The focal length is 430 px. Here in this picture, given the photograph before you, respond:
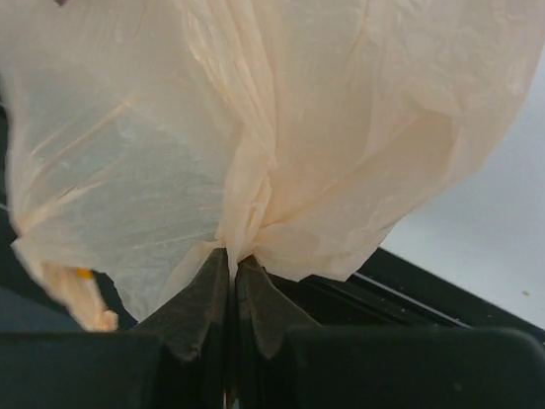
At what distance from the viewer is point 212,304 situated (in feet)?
0.29

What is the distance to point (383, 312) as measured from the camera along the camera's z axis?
317 mm

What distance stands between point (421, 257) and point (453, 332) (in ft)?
0.94

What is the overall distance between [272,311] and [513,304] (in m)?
0.29

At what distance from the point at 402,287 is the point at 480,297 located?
0.183 feet

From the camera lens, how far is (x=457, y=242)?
29.8cm

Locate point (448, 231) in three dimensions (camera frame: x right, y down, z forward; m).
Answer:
(0.117, 0.018, 0.295)

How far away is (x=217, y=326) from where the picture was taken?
0.08m

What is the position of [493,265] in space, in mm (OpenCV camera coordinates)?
(151, 42, 305)

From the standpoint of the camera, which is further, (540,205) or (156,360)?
(540,205)

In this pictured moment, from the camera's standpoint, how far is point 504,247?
299mm

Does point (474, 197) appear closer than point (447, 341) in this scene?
No

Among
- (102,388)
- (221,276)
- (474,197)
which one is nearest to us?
(102,388)

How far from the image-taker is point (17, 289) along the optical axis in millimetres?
321

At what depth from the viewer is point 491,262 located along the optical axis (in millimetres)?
304

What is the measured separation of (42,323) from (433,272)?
0.30 meters

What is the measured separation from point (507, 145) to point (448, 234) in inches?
2.62

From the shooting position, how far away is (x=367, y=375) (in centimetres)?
3.1

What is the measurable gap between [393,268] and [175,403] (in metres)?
0.28

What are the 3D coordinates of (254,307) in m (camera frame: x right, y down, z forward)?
(-0.004, 0.021, 0.089)

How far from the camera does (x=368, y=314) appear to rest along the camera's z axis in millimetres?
314

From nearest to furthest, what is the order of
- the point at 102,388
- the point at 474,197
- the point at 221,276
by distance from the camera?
the point at 102,388 < the point at 221,276 < the point at 474,197

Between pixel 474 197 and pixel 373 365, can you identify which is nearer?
pixel 373 365
